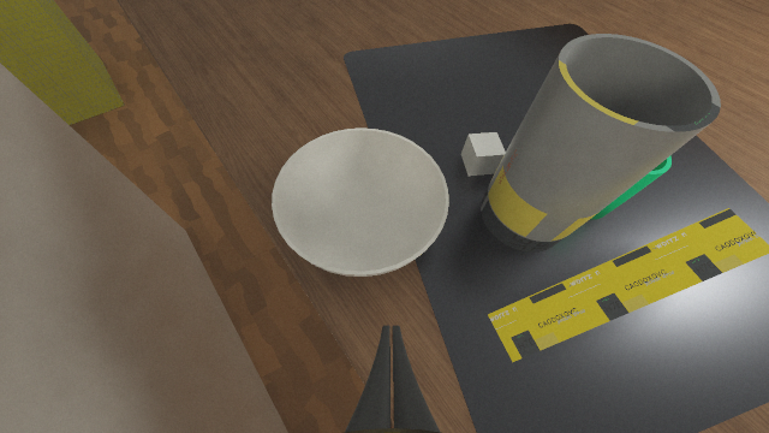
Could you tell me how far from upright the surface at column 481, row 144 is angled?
90 degrees
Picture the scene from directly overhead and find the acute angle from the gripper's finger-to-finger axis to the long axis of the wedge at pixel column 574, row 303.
21 degrees
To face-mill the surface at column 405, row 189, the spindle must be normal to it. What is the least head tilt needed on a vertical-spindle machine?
37 degrees
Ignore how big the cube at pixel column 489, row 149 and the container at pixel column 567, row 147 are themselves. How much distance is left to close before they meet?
1.2 centimeters
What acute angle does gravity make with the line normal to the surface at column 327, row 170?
46 degrees
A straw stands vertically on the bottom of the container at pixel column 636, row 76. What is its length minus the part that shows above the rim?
15.6 centimeters
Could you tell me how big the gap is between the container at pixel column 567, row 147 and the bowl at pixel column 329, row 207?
4.5 centimeters
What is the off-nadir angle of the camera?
30 degrees
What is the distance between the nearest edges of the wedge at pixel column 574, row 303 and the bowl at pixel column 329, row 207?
8.2 centimeters
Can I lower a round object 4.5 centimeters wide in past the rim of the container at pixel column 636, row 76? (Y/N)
Y
